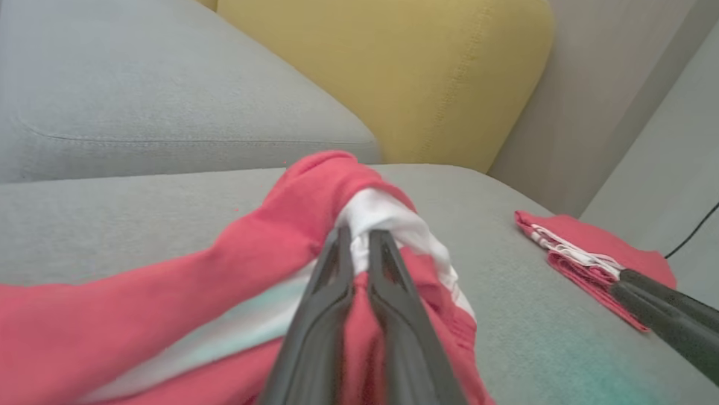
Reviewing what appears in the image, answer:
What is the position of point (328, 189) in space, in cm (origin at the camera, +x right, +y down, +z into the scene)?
(-0.9, -0.4, 11.1)

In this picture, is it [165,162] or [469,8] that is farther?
[469,8]

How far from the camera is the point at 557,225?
0.443 m

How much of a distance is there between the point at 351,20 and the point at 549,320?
2.260 feet

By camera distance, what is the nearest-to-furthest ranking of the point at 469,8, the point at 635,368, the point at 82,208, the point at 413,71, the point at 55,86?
the point at 82,208
the point at 635,368
the point at 55,86
the point at 469,8
the point at 413,71

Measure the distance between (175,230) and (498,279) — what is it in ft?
0.916

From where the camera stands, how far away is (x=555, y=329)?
0.994 ft

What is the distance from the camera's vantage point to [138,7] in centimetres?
88.3

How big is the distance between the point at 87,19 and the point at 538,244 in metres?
0.875

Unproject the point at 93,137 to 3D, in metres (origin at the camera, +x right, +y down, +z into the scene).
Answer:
(-0.308, -0.075, 0.416)

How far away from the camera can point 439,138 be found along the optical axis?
722mm

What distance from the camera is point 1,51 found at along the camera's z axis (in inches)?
19.67

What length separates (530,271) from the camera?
14.76 inches

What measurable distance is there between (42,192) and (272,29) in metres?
0.855

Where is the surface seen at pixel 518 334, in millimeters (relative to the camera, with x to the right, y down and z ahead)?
(126, 104, 282)

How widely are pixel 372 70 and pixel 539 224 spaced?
1.532 feet

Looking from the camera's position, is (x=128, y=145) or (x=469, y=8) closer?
(x=128, y=145)

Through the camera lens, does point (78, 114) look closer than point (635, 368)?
No

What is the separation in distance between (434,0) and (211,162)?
0.465m

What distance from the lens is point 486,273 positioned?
34.3cm

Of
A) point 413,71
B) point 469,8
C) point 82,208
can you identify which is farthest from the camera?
point 413,71

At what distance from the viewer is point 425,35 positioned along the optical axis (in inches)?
25.95

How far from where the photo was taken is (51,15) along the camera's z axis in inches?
26.13
